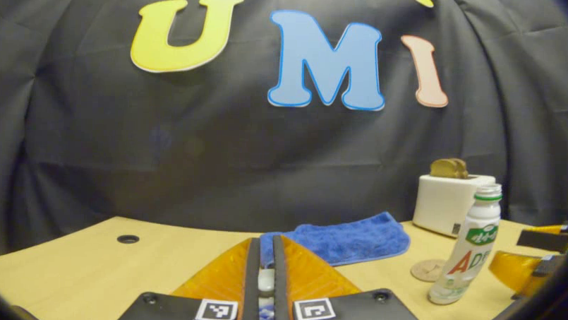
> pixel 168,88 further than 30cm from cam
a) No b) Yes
b) Yes
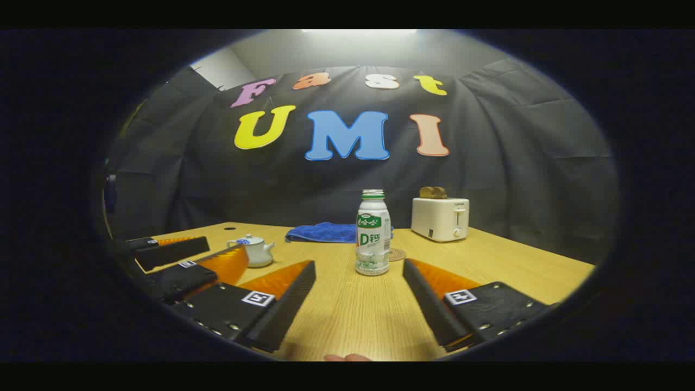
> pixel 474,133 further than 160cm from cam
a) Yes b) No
b) No
